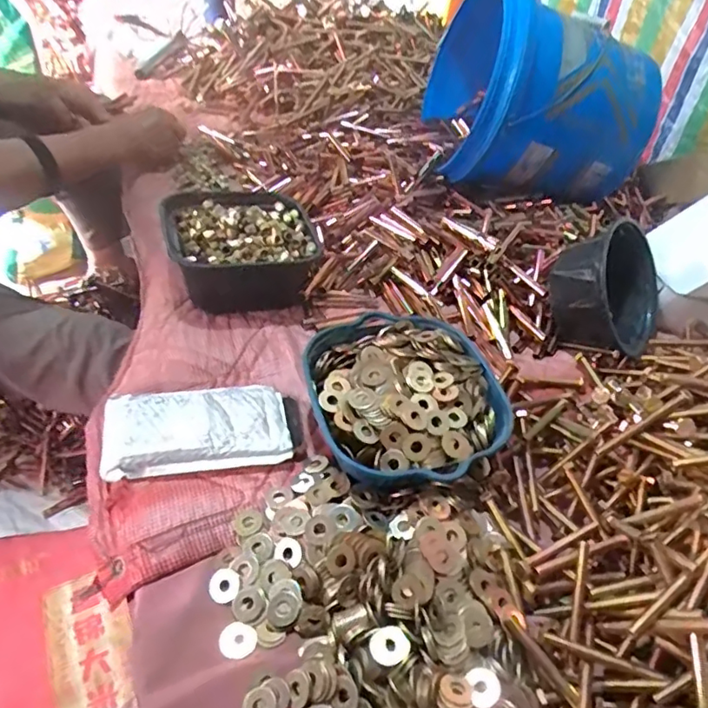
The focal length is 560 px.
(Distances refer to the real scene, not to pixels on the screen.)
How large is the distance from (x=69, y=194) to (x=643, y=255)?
0.96 meters

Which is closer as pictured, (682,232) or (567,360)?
(567,360)

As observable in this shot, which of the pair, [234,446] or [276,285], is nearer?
[234,446]

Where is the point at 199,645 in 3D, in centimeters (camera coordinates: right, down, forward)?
(-11.7, 22.2, 43.3)

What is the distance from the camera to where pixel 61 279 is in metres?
1.35

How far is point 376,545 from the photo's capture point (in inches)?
18.20

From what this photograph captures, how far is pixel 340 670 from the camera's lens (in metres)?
0.40

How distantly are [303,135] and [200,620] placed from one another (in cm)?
79.3

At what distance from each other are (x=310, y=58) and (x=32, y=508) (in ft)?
3.28

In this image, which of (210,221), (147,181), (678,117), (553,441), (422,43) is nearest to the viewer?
(553,441)

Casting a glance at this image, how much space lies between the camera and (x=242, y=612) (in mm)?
441

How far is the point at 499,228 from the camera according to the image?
77.7 centimetres

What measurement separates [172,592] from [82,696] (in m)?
0.52

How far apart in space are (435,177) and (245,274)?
37.6 cm

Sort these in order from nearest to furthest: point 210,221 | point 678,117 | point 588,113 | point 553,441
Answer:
point 553,441, point 210,221, point 588,113, point 678,117

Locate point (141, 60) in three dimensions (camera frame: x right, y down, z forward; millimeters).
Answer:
(-511, -707, 1392)

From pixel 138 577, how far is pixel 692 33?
1.20 metres

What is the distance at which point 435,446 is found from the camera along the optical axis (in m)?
0.50

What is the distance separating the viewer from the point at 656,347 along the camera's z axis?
69.9 centimetres

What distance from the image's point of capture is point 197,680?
415 mm

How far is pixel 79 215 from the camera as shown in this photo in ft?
3.73

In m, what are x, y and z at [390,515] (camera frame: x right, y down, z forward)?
(0.032, 0.141, 0.488)

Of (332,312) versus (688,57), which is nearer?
(332,312)
